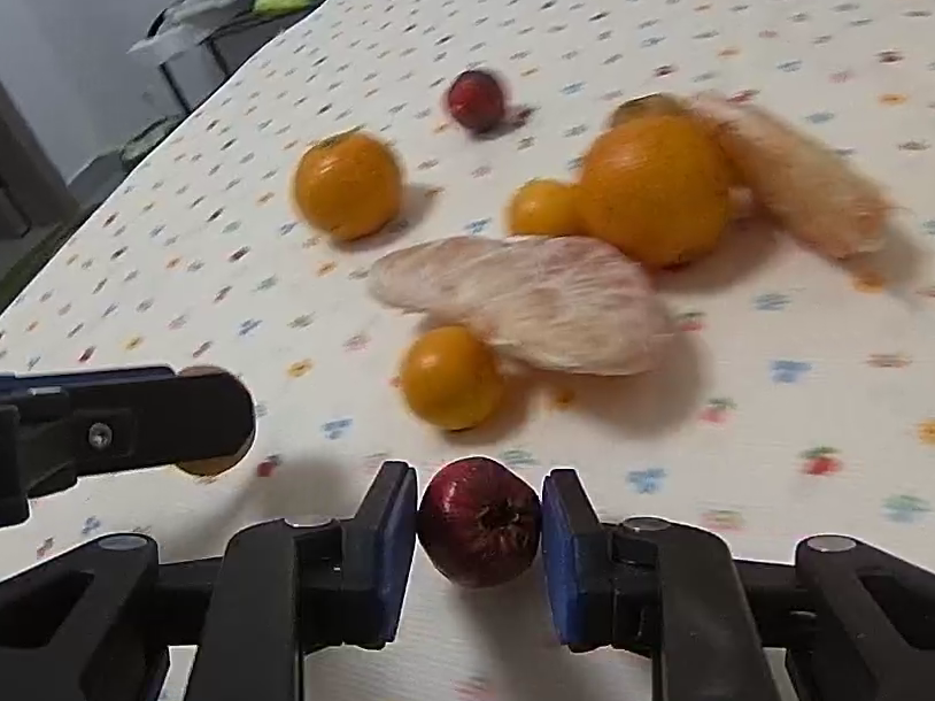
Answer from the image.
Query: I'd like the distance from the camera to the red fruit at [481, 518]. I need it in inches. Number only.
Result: 5.2
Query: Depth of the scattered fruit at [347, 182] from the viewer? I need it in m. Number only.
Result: 0.290
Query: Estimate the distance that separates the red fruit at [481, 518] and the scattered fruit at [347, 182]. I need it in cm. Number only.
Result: 17.9
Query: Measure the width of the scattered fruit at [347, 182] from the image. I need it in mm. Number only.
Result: 39
